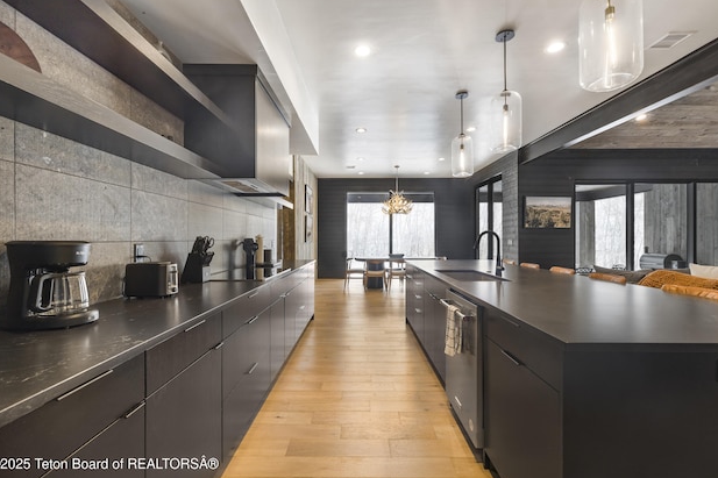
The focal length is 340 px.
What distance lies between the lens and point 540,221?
6536 millimetres

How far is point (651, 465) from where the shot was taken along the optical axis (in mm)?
1024

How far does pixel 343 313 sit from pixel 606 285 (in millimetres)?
3693

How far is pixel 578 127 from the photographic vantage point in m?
4.86

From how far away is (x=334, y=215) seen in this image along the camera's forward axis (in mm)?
9994

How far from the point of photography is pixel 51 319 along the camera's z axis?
3.89ft

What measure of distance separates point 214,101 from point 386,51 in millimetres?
1615

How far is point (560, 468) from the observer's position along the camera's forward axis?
1.04 m

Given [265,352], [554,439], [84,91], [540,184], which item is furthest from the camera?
[540,184]

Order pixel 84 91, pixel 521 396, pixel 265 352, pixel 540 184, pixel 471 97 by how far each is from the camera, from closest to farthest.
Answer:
pixel 521 396, pixel 84 91, pixel 265 352, pixel 471 97, pixel 540 184

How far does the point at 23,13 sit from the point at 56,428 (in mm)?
1560

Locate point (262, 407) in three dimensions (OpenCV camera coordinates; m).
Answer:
(-0.69, 1.20, 2.40)

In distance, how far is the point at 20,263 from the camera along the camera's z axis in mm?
1155

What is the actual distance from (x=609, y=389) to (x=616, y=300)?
0.91 m

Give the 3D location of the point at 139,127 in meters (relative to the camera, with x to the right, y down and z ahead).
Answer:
(-0.97, -0.49, 1.48)

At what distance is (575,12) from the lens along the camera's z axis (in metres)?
2.56

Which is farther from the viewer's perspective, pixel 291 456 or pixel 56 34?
pixel 291 456

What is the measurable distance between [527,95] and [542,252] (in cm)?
355

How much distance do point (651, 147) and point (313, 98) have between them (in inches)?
254

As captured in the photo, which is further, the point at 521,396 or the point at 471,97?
the point at 471,97

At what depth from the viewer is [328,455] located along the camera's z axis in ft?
6.15

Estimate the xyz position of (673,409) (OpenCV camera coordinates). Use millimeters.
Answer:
(960, 523, 1026)

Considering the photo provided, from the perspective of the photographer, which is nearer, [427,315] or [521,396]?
[521,396]
